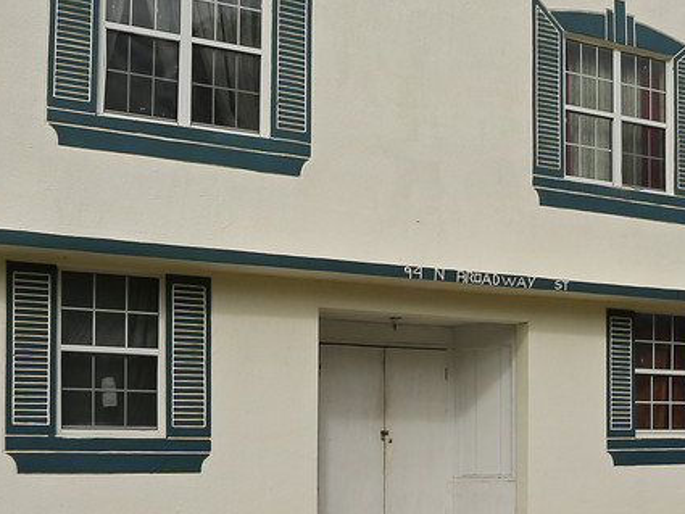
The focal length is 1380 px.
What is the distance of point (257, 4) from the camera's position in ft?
42.5

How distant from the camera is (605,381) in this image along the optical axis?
1558cm

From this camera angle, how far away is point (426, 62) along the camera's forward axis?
1411 centimetres

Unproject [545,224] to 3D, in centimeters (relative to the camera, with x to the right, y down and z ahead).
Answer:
(219, -36, 1509)

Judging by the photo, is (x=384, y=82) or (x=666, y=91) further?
(x=666, y=91)

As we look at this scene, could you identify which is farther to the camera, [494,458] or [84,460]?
[494,458]

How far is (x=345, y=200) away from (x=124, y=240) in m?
2.50

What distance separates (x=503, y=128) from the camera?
14773 millimetres

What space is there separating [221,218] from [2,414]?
268 centimetres

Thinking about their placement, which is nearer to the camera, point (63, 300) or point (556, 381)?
point (63, 300)

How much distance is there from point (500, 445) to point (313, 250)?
3471 millimetres

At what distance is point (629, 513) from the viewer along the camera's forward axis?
15704 millimetres

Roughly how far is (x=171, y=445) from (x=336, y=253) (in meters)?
2.50

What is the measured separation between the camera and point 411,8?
14022 millimetres

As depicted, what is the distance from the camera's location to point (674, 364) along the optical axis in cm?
1656

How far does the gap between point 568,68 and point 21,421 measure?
7.53m

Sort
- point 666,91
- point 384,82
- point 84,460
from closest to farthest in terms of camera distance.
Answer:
point 84,460 < point 384,82 < point 666,91

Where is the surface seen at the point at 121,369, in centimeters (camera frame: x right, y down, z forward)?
(-192, 98, 1199)

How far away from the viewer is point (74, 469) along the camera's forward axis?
1151 cm

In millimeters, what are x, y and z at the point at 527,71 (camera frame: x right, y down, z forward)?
(2013, -2020, 15019)

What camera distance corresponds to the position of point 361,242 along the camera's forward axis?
44.2ft

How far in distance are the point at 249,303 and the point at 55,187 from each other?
2.18 metres

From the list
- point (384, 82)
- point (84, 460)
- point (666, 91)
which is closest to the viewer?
point (84, 460)
